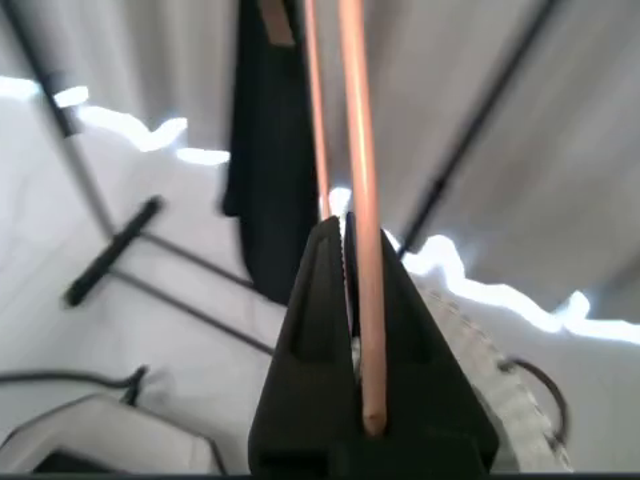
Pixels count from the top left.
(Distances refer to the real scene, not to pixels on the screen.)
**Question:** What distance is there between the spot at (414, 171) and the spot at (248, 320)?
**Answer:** 61.3 centimetres

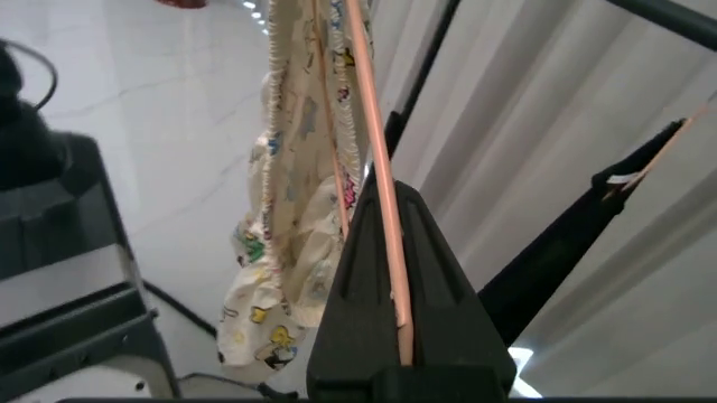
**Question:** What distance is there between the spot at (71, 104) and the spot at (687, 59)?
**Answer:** 214.8 centimetres

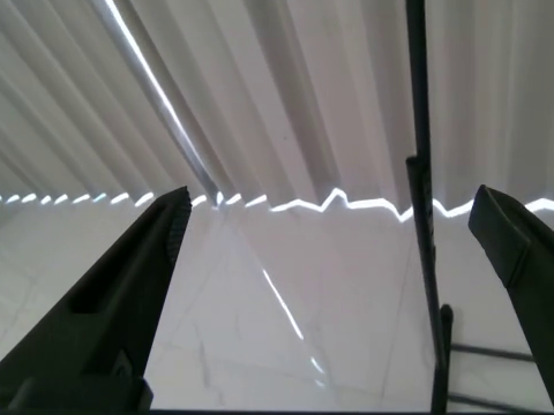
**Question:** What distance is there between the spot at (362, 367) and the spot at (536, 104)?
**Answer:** 85.8 centimetres

